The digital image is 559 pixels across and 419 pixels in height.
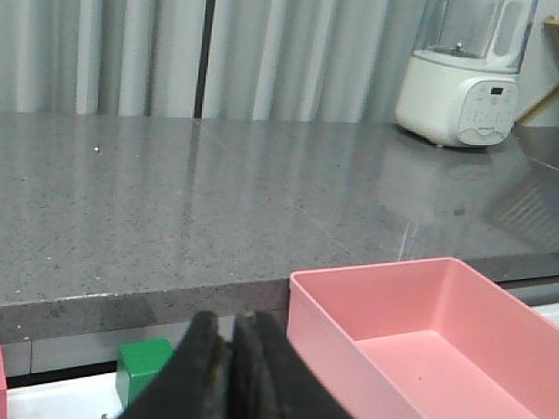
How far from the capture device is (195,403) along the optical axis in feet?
0.269

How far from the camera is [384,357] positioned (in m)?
0.716

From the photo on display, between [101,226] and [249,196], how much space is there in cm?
23.8

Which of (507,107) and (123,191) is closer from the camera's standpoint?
(123,191)

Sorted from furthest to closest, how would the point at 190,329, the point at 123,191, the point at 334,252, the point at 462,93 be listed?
the point at 462,93
the point at 123,191
the point at 334,252
the point at 190,329

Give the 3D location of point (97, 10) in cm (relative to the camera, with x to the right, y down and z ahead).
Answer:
(-31.6, -34.5, 104.6)

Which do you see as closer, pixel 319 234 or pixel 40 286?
pixel 40 286

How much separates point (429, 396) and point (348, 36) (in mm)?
865

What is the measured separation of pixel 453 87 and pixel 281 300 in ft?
2.510

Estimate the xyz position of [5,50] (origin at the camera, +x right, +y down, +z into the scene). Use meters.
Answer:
(-0.469, -0.273, 1.023)

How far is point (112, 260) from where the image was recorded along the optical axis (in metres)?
0.624

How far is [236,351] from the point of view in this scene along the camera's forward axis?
11.3 cm

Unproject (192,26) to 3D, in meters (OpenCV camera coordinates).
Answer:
(-0.162, -0.341, 1.133)

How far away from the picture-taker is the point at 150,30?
1112 mm

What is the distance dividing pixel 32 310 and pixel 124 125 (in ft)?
1.954

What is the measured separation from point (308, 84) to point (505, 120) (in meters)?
0.415

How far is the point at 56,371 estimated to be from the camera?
0.586m

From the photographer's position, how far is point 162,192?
0.822 metres

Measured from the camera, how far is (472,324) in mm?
742

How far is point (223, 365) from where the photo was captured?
10.6 centimetres

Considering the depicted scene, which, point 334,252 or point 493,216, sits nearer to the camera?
point 334,252

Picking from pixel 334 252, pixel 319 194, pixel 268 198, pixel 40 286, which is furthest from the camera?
pixel 319 194

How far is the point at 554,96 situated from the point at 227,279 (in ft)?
4.562
